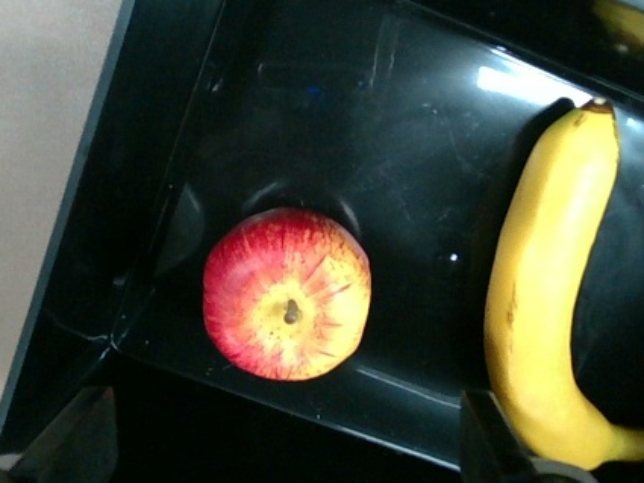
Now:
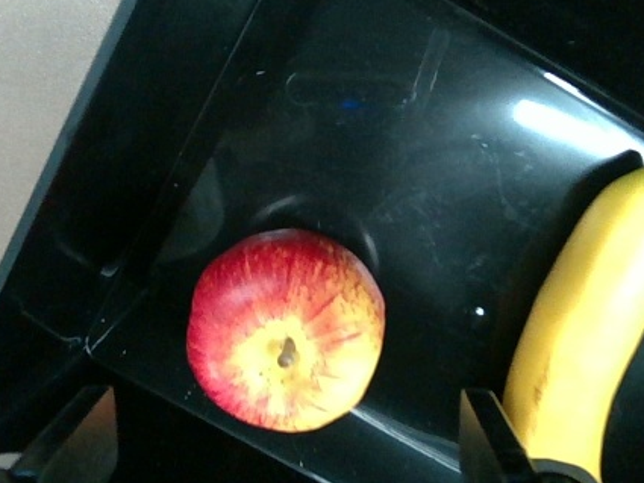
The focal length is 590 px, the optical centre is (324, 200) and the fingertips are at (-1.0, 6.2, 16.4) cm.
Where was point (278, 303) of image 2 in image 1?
[277, 270]
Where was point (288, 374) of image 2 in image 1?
[295, 329]
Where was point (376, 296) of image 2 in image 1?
[359, 252]
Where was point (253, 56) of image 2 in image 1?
[223, 63]
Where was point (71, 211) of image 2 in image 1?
[89, 223]
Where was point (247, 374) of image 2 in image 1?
[260, 335]
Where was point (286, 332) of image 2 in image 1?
[288, 294]
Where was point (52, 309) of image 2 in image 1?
[81, 311]
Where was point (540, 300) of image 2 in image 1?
[502, 239]
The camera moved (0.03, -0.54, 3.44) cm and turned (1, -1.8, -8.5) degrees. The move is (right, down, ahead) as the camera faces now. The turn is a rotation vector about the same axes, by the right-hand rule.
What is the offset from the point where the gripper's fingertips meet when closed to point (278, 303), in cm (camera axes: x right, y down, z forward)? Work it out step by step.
In image 1: (277, 270)
Lens distortion: small
With the camera's turn undone = (277, 270) rotated by (-1, 1.8, 8.5) degrees = (285, 274)
Disparity in y = 274 - 303 = -29 px
Pixels from centre = 274 - 200 = 74 px
Depth = (focal length * move down - pixels from centre * move ahead) / disparity = (590 * (-0.54) - 74 * 3.44) / (-29) = (-318.6 - 254.56) / (-29) = -573.16 / (-29) = 19.8 cm
Right of the camera = (x - centre x) * depth / focal length = (278 - 324) * 19.8 / 590 = -1.5 cm
Down from the camera = (y - centre y) * depth / focal length = (303 - 200) * 19.8 / 590 = 3.5 cm
Offset = (right, down, depth) - fingertips = (-1.5, 3.5, 19.8) - (-1.0, 6.2, 16.4) = (-0.5, -2.7, 3.4) cm
Would the fingertips close on that exact spot? no
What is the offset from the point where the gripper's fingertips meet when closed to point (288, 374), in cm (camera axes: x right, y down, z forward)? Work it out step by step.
In image 1: (295, 329)
Lens distortion: small
With the camera's turn undone = (295, 329) rotated by (-1, 1.8, 8.5) degrees = (294, 335)
Disparity in y = 335 - 374 = -39 px
Pixels from centre = 335 - 200 = 135 px
Depth = (focal length * move down - pixels from centre * move ahead) / disparity = (590 * (-0.54) - 135 * 3.44) / (-39) = (-318.6 - 464.4) / (-39) = -783 / (-39) = 20.1 cm
Right of the camera = (x - centre x) * depth / focal length = (288 - 324) * 20.1 / 590 = -1.2 cm
Down from the camera = (y - centre y) * depth / focal length = (374 - 200) * 20.1 / 590 = 5.9 cm
Offset = (right, down, depth) - fingertips = (-1.2, 5.9, 20.1) - (-1.0, 6.2, 16.4) = (-0.2, -0.3, 3.7) cm
Would the fingertips close on that exact spot? no
